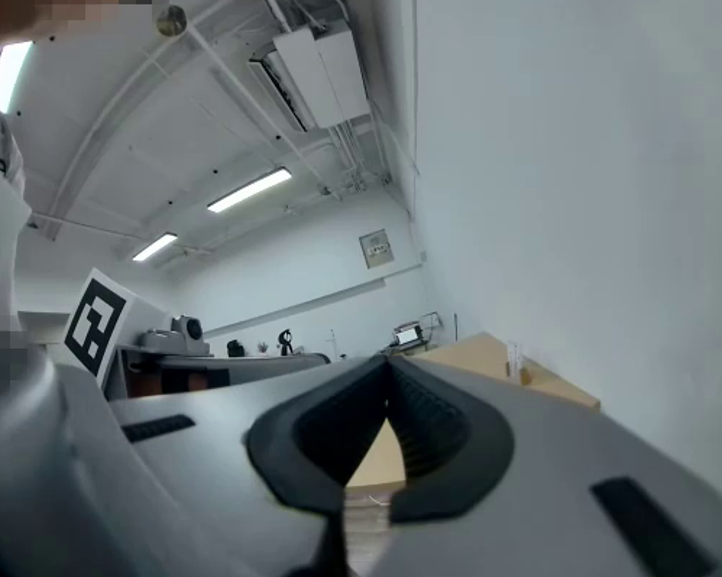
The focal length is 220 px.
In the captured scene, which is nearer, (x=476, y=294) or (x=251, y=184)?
(x=476, y=294)

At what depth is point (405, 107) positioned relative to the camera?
1.106m

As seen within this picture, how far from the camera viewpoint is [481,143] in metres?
0.539

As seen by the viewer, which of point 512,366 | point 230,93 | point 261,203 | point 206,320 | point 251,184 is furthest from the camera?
point 206,320

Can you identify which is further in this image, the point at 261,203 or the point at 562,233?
the point at 261,203

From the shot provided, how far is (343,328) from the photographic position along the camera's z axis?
3716mm

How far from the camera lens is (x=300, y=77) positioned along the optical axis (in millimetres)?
1145

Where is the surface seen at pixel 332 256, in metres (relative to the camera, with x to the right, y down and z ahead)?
(-0.492, -0.529, 3.636)

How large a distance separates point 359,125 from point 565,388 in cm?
285.3

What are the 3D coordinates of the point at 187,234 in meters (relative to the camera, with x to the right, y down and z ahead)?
(-3.416, -0.910, 3.625)

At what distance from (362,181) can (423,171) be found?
2039mm

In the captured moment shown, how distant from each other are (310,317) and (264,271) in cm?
122.0

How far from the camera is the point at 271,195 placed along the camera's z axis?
328.0 centimetres

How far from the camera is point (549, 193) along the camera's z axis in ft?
1.158

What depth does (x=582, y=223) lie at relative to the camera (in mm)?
291

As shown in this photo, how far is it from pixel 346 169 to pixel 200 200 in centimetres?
230.5

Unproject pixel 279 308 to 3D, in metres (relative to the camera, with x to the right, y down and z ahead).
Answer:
(-1.455, 0.384, 3.885)

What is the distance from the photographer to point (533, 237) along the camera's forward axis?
1.574 feet

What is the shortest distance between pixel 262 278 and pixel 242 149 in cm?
227.1

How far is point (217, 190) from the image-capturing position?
9.210ft

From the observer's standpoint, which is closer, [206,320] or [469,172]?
[469,172]

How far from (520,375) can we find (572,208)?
1.919 feet

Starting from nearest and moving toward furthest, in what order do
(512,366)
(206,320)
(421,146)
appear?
(512,366)
(421,146)
(206,320)
